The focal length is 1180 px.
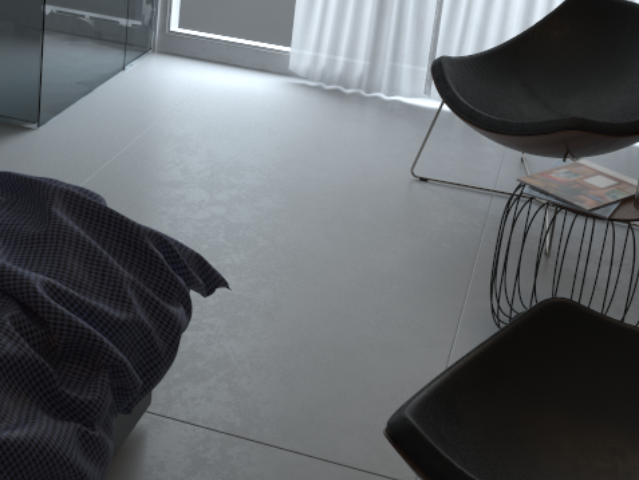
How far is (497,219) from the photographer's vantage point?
4.08 metres

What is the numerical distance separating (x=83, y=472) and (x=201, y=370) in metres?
1.10

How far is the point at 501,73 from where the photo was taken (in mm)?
4300

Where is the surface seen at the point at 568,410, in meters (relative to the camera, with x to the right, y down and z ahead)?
(0.48, 0.32, 2.44)

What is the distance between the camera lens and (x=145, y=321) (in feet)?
7.06

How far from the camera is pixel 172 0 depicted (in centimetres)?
528

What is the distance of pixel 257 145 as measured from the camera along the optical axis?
175 inches

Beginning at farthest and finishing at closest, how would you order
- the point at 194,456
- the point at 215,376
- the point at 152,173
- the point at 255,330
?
1. the point at 152,173
2. the point at 255,330
3. the point at 215,376
4. the point at 194,456

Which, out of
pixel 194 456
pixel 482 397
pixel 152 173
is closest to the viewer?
pixel 482 397

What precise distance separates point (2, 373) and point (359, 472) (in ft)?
3.49

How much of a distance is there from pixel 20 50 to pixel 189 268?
7.04 ft

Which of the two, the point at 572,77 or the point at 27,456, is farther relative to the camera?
the point at 572,77

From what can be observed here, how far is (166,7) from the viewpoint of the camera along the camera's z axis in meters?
5.29

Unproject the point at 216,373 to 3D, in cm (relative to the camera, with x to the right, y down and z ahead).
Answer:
(-26, 32, 298)

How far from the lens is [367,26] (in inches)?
200

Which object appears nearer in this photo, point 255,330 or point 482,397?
point 482,397

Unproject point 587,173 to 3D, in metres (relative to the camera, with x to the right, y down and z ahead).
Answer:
(0.72, -0.18, 3.28)

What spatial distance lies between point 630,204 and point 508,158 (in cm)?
150

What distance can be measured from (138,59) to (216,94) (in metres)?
0.52

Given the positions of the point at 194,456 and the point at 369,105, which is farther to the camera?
the point at 369,105

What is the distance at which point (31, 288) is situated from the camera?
197 cm

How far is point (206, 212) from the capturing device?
12.6ft

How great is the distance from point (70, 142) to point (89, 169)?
255 mm
